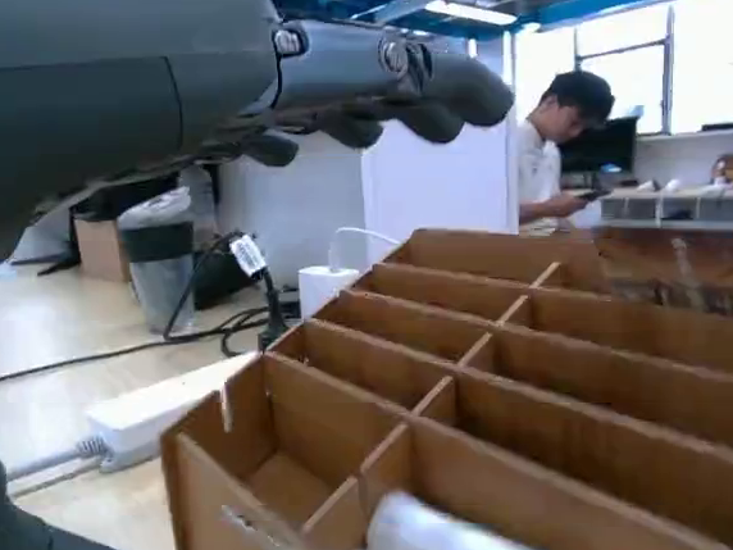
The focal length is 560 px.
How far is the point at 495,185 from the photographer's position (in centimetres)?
60.6

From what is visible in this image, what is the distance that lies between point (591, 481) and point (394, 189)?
390mm

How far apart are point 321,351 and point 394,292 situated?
4.8cm

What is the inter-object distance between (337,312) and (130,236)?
406 millimetres

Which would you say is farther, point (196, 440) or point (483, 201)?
point (483, 201)

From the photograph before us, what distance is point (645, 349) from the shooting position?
19.1cm

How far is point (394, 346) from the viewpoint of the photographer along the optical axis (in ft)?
0.728

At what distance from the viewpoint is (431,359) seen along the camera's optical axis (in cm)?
20.7

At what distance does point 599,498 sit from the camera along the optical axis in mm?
138

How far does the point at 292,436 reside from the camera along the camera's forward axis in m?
0.249

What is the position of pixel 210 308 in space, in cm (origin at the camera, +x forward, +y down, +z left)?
(70.0, 4.2, 19.7)

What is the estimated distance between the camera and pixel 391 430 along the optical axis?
194mm

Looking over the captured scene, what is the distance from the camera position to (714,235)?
6.27 inches

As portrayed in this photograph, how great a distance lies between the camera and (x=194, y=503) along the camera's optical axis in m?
0.223

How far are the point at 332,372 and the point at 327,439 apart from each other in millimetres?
33

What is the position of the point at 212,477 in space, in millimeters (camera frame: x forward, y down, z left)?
(203, 75, 57)

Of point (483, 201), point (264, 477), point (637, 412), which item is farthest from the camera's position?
point (483, 201)

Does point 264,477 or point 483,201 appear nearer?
point 264,477

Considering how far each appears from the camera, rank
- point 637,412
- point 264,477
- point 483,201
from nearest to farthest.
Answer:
1. point 637,412
2. point 264,477
3. point 483,201

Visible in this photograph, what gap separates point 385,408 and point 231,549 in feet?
0.267

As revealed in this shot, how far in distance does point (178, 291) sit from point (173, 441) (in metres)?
0.406

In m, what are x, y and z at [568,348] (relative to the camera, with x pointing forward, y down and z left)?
(0.188, 0.025, -0.068)
